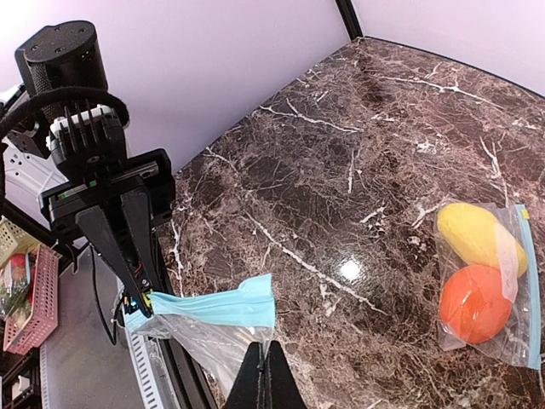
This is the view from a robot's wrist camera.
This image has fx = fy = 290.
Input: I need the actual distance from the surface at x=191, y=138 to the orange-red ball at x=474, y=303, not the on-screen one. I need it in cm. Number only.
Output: 65.5
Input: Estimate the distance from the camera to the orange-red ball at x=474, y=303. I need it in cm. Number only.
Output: 19.8
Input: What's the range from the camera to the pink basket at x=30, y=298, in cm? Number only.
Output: 57.6
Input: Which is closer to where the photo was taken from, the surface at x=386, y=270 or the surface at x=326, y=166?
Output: surface at x=386, y=270
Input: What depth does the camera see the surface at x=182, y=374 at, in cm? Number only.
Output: 36.3
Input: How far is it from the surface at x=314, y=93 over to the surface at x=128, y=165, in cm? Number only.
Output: 51.2
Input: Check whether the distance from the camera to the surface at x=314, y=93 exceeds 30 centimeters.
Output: yep
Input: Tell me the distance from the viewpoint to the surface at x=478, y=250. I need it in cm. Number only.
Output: 23.7
